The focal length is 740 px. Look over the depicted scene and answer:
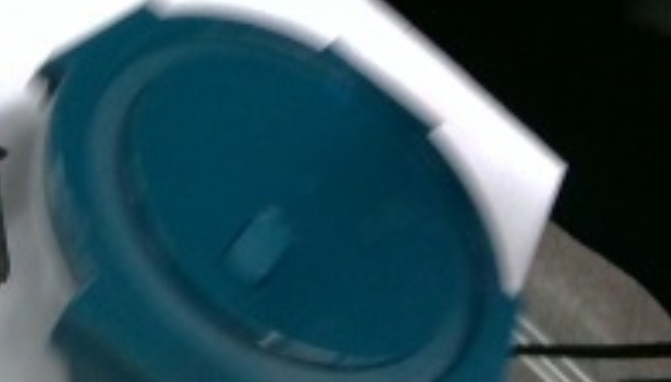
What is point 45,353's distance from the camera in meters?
0.217

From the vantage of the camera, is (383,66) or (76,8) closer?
(76,8)

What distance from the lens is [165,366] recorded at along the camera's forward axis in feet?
0.522

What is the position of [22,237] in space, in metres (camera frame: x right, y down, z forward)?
(-0.100, 0.015, 0.233)

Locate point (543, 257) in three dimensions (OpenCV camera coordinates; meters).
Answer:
(0.403, 0.126, 1.494)

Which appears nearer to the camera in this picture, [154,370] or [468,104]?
[154,370]

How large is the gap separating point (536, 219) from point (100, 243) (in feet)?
0.919

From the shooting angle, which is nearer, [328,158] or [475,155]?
[328,158]

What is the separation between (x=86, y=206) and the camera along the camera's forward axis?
0.561 feet

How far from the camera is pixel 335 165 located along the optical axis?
0.227 m

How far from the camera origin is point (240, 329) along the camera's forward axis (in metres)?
0.175

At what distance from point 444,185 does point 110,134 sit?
113 millimetres

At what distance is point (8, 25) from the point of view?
281 mm

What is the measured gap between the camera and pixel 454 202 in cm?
24.7

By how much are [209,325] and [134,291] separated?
0.062 feet

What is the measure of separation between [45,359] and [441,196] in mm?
131

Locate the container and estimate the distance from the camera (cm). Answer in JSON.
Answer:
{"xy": [277, 233], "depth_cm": 19.7}

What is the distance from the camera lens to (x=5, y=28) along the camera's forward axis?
278 mm
